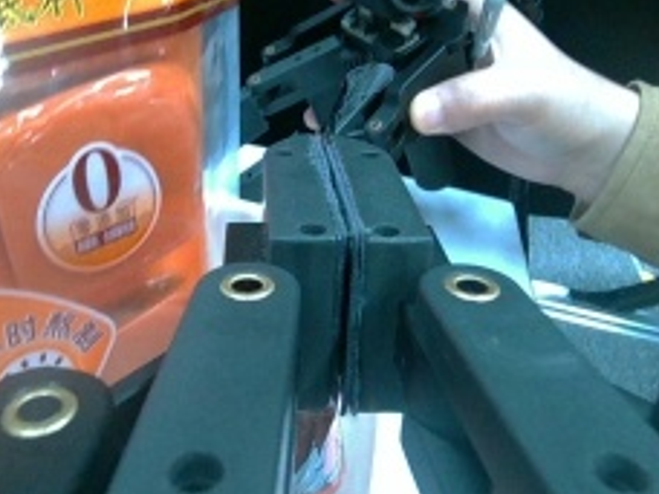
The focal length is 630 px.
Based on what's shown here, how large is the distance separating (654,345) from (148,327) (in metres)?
1.389

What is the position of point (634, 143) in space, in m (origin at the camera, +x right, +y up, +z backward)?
(0.152, 0.052, -0.324)

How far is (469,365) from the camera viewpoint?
0.220 ft

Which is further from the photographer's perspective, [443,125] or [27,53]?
[443,125]

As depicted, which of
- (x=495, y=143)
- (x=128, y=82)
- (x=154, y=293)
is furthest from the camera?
(x=495, y=143)

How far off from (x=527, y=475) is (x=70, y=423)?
4.2 cm

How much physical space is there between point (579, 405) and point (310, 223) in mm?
44

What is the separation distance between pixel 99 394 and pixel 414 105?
0.247 metres

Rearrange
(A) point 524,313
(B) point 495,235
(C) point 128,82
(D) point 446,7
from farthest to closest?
(B) point 495,235
(D) point 446,7
(C) point 128,82
(A) point 524,313

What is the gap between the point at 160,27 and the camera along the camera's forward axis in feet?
0.502

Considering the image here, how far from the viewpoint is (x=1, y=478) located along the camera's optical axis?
52 mm

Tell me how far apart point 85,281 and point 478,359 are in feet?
0.419

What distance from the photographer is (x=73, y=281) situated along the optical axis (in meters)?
0.163

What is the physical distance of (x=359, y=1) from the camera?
0.977 feet

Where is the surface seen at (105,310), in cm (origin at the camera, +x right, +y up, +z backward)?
(-6.4, -1.8, -17.5)

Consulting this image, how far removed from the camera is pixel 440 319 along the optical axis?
0.246ft

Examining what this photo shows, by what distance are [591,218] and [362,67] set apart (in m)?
0.152

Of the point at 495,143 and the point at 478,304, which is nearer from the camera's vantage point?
the point at 478,304

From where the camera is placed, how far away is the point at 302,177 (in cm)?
11.1

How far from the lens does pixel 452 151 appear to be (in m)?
0.390

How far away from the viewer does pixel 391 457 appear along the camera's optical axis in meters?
0.265

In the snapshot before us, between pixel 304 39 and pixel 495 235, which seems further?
pixel 495 235

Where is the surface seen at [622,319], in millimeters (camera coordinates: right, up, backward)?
(622, -152, -1395)
